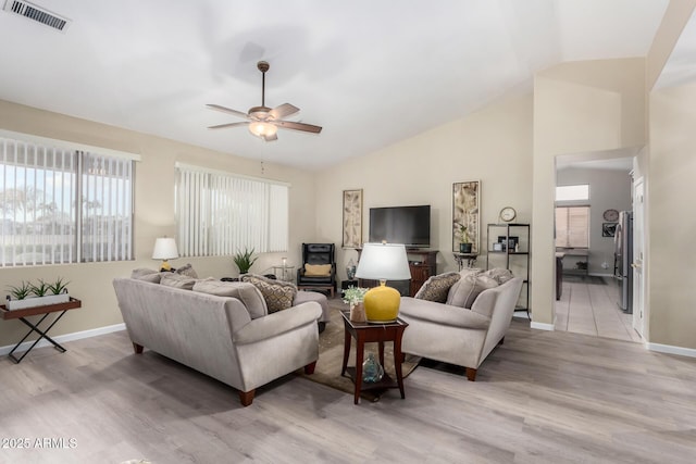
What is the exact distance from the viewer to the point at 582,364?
11.1ft

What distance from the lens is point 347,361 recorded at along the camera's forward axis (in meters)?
3.09

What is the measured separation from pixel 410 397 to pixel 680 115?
13.9 feet

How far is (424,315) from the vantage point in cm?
316

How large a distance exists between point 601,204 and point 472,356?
8959 mm

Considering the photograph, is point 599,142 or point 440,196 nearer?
point 599,142

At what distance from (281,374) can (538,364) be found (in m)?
2.55

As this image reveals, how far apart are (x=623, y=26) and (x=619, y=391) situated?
3715 mm

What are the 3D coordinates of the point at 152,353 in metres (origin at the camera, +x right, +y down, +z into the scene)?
(-2.11, 1.32, 3.64)

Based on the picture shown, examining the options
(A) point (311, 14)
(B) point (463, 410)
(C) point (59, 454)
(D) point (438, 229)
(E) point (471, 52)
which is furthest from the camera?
(D) point (438, 229)

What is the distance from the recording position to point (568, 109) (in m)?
4.52

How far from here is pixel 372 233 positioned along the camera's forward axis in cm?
666

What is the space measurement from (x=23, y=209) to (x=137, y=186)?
122 centimetres

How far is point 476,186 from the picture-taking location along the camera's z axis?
5785 mm

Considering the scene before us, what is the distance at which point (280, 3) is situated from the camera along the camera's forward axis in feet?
9.09

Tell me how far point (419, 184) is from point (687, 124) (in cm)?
361

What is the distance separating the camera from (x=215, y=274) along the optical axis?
223 inches

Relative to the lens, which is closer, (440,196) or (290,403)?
(290,403)

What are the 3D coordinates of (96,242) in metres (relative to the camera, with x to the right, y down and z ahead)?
(-3.21, 0.14, 4.30)

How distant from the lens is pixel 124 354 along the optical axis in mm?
3598

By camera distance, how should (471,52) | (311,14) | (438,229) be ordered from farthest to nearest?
1. (438,229)
2. (471,52)
3. (311,14)

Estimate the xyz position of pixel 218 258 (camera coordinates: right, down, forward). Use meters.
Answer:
(-2.20, 0.44, 5.69)

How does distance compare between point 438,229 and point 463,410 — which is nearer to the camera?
point 463,410
